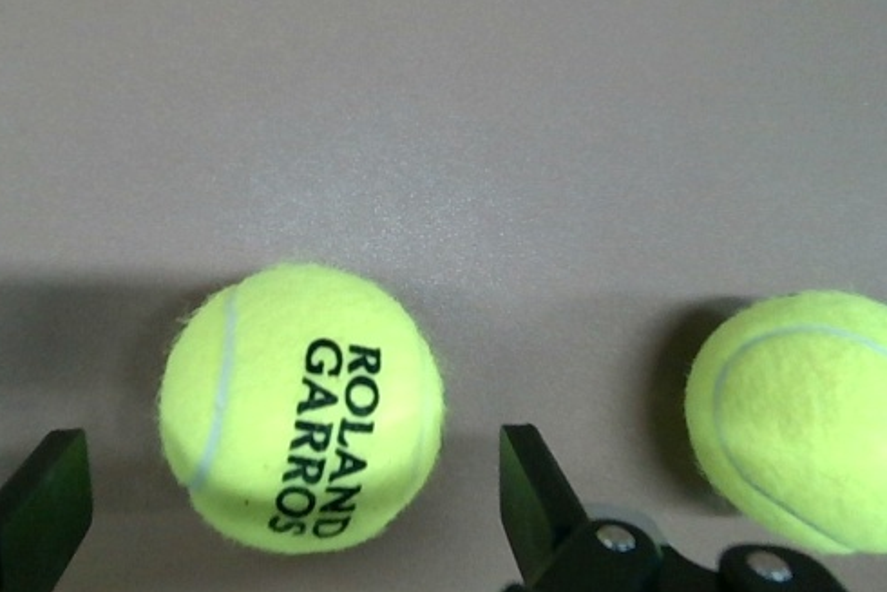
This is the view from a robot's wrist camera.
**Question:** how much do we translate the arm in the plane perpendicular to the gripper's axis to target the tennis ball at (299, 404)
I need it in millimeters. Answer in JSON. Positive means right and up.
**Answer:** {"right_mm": 2, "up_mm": 17}

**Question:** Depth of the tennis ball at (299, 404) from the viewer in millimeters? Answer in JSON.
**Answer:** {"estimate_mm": 149}

